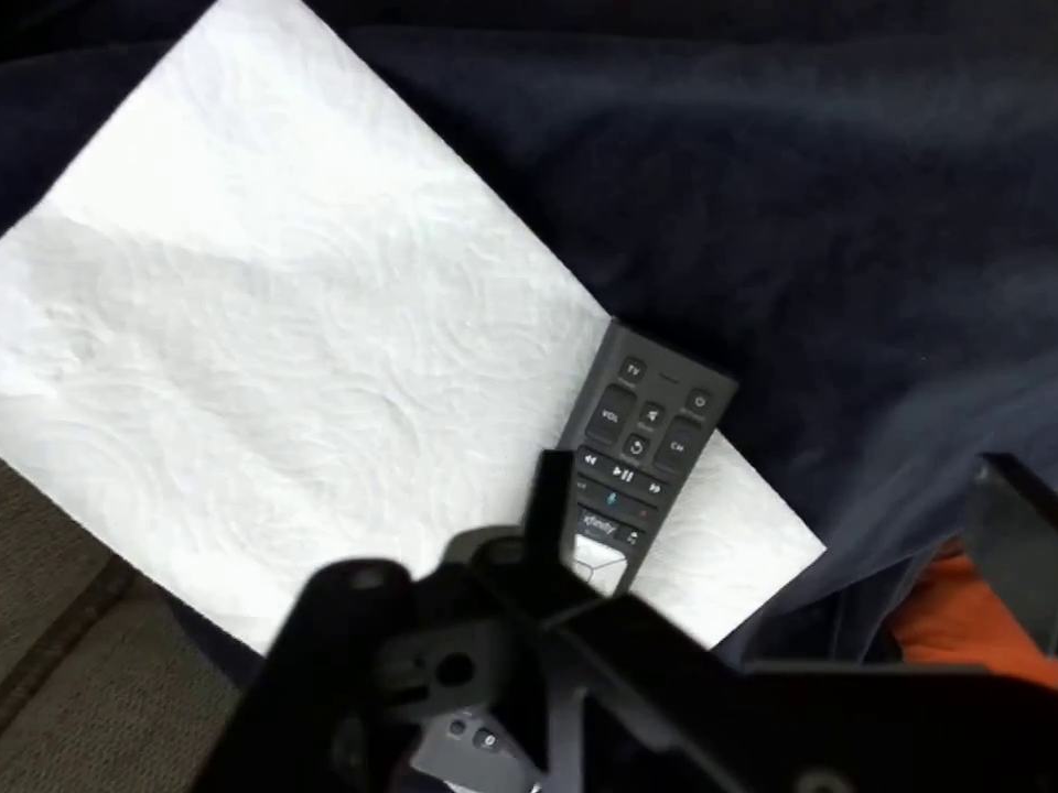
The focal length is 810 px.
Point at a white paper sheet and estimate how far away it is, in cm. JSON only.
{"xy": [348, 332], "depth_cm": 28.1}
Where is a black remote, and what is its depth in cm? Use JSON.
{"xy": [647, 440], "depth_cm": 29.3}
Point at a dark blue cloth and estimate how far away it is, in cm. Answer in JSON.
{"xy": [844, 219], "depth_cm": 30.9}
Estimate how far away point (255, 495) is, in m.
0.279
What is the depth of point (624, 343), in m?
0.288
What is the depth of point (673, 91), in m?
0.284
